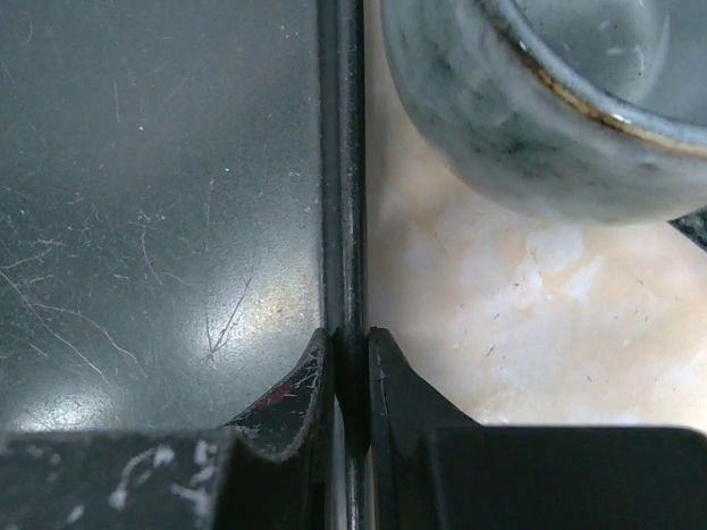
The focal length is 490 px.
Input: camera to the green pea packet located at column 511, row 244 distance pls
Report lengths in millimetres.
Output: I can't spot any green pea packet.
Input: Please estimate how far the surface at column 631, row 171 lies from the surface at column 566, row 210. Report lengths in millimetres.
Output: ~22 millimeters
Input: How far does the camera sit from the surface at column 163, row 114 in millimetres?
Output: ~152 millimeters
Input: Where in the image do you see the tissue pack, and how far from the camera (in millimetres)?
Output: I don't see a tissue pack.
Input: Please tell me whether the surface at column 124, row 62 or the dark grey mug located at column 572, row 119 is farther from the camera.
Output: The surface at column 124, row 62
